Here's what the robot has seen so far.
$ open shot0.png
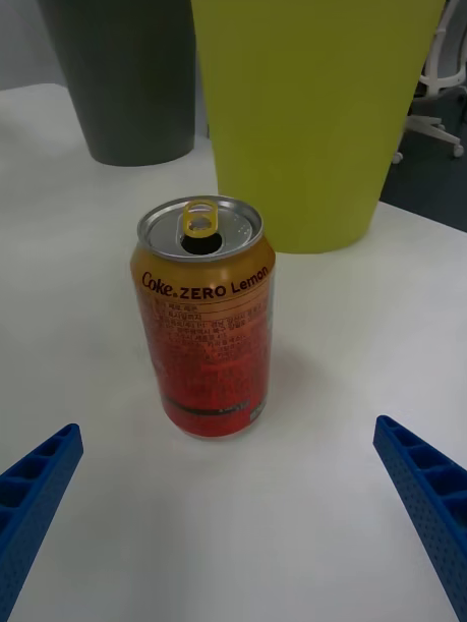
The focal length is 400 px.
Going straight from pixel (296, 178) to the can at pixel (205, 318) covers 8 inches.
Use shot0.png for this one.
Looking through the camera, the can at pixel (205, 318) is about 7 inches away.
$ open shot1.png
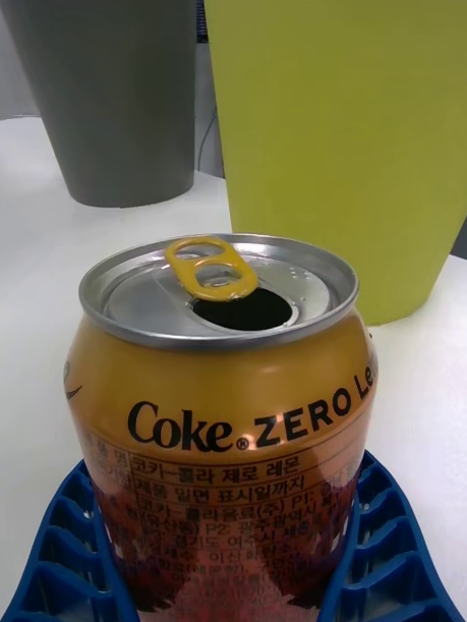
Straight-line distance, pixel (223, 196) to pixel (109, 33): 8 inches.
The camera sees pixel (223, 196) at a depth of 19 inches.
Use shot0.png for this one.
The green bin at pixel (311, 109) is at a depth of 12 inches.
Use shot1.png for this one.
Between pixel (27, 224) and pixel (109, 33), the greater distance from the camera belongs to pixel (27, 224).
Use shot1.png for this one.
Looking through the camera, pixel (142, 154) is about 17 inches away.
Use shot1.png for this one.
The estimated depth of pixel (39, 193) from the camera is 21 inches.
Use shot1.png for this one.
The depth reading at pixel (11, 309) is 12 inches.
